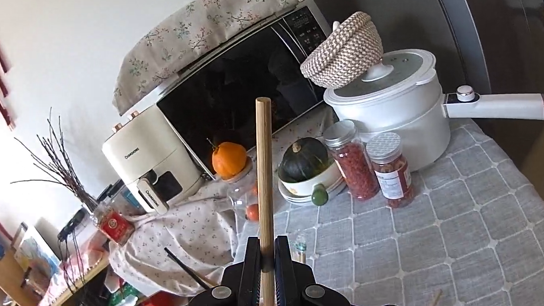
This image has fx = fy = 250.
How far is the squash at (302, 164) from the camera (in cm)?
52.6
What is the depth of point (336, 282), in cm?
34.7
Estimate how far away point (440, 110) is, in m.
0.339
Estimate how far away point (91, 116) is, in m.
0.757
